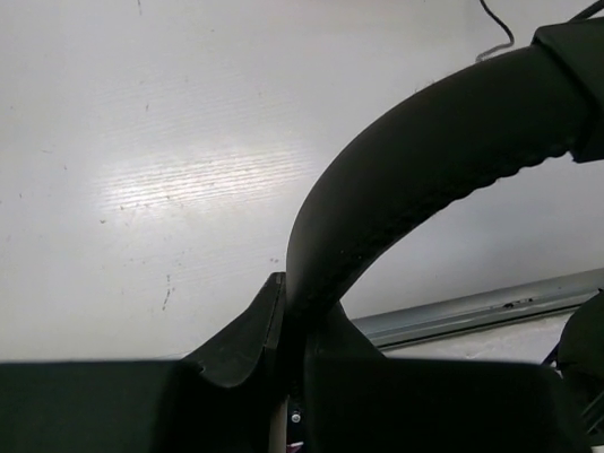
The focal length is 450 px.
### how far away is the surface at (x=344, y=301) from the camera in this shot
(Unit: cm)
49.7 cm

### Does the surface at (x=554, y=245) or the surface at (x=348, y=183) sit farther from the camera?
the surface at (x=554, y=245)

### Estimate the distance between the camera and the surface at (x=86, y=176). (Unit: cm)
48.5 cm

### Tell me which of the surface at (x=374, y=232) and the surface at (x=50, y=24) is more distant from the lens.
the surface at (x=50, y=24)

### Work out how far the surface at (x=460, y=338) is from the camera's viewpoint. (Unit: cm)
49.5 cm

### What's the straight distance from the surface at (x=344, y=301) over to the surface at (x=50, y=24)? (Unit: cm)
42.7 cm

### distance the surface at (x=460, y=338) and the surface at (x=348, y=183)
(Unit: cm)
46.4 cm

